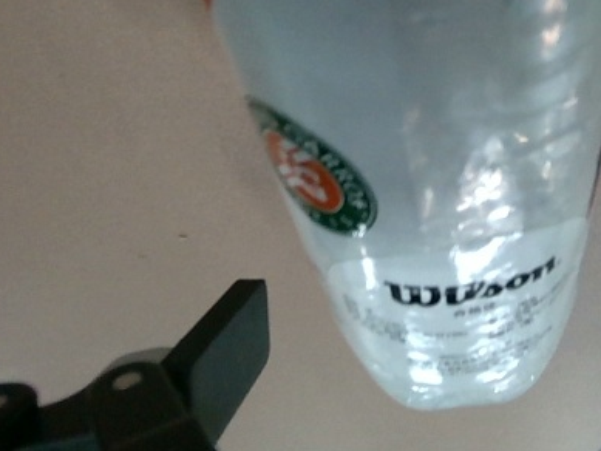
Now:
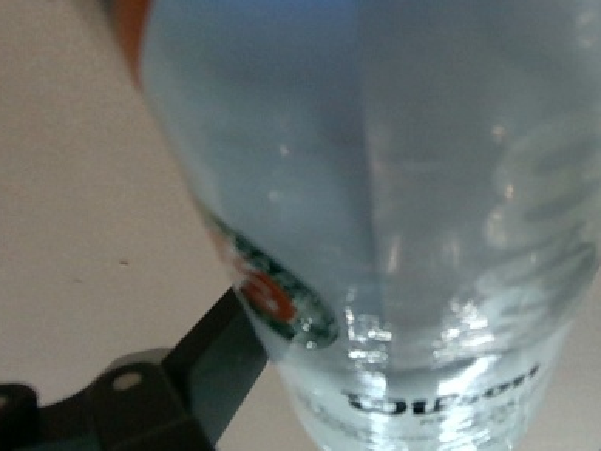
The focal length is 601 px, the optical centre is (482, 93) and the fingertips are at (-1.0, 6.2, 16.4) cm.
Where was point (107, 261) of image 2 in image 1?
[167, 235]
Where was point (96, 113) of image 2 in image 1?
[156, 88]
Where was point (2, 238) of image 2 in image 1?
[76, 215]
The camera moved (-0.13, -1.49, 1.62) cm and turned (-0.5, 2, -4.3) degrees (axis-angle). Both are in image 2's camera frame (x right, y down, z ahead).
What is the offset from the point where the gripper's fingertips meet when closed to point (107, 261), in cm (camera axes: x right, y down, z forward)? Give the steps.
Same point in image 1: (167, 235)
Lens distortion: small
Corrected for the turn = (167, 235) rotated by (0.5, -2, 4.3) degrees = (131, 207)
Shift in y = 207 - 261 = -54 px
Pixels from centre = 207 - 93 = 114 px
Depth = (focal length · move down - pixels from centre · move ahead) / shift = (601 · (-1.49) - 114 · 1.62) / (-54) = (-895.49 - 184.68) / (-54) = -1080.17 / (-54) = 20.0 cm
Right of the camera ≈ -12.6 cm
Down from the camera ≈ 5.7 cm
From the fingertips = (right, down, depth) - fingertips = (-12.6, 5.7, 20.0) - (-1.0, 6.2, 16.4) = (-11.6, -0.5, 3.6) cm
Is that point where the fingertips would close? no
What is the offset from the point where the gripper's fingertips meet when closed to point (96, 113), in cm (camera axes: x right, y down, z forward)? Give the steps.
Same point in image 1: (156, 88)
Lens distortion: small
Corrected for the turn = (156, 88) rotated by (0.5, -2, 4.3) degrees = (130, 57)
Shift in y = 57 - 113 = -56 px
Pixels from centre = 57 - 93 = -36 px
Depth = (focal length · move down - pixels from centre · move ahead) / shift = (601 · (-1.49) - (-36) · 1.62) / (-56) = (-895.49 - (-58.32)) / (-56) = -837.17 / (-56) = 14.9 cm
Right of the camera = (x - centre x) · depth / focal length = (96 - 482) · 14.9 / 601 = -9.6 cm
Down from the camera = (y - centre y) · depth / focal length = (113 - 93) · 14.9 / 601 = 0.5 cm
From the fingertips = (right, down, depth) - fingertips = (-9.6, 0.5, 14.9) - (-1.0, 6.2, 16.4) = (-8.6, -5.7, -1.5) cm
Is that point where the fingertips would close? no
